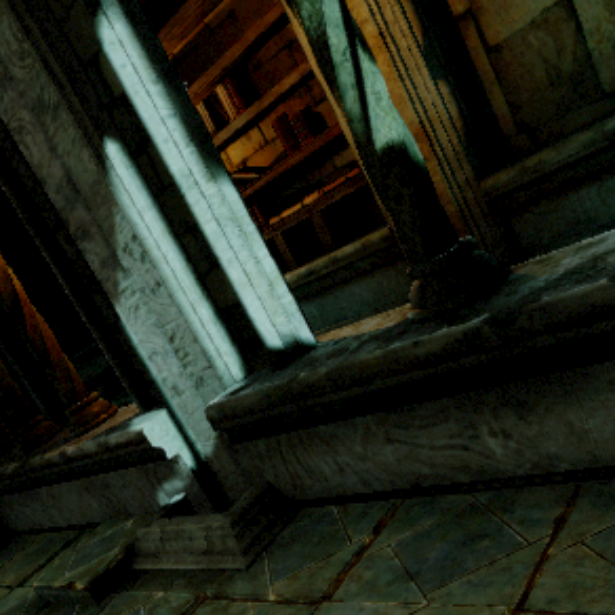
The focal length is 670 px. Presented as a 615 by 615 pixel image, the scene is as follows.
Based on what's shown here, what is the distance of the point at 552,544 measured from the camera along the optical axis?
244 cm

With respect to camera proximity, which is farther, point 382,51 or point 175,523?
point 382,51

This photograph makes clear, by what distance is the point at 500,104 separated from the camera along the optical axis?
6.33m

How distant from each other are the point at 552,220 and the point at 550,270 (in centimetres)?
357

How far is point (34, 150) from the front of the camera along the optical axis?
3.77 m

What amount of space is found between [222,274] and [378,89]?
3.96 ft

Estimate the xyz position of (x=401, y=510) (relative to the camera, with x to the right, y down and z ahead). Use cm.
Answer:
(43, 96, 314)

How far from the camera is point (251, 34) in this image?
680cm

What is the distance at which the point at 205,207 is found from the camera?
338 cm

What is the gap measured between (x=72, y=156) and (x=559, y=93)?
4060 mm

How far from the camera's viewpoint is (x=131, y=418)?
14.4ft

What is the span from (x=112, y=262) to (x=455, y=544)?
2.37 meters

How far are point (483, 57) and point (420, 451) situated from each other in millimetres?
4196

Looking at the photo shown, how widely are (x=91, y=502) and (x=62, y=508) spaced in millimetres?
545

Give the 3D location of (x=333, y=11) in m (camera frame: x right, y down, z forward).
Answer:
(0.06, -1.04, 2.77)

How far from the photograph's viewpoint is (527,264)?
300cm

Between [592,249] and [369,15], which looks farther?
[369,15]

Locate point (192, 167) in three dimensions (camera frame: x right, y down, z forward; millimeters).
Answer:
(-572, -641, 3356)

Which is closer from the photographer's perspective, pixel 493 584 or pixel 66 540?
pixel 493 584

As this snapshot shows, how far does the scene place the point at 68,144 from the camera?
11.9 ft

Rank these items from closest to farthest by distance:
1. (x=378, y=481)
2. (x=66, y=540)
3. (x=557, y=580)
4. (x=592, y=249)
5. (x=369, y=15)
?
(x=557, y=580) < (x=592, y=249) < (x=378, y=481) < (x=66, y=540) < (x=369, y=15)

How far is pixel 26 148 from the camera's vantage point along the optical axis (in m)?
3.80

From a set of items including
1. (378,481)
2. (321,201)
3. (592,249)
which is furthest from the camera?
(321,201)
